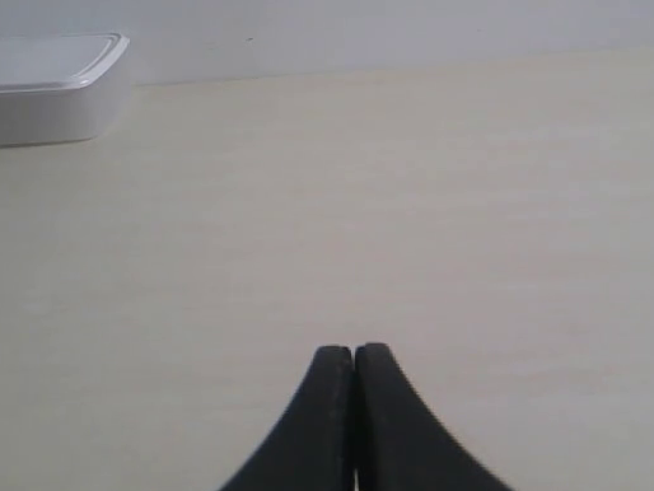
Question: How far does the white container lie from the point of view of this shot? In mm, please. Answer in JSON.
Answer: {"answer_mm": 554}

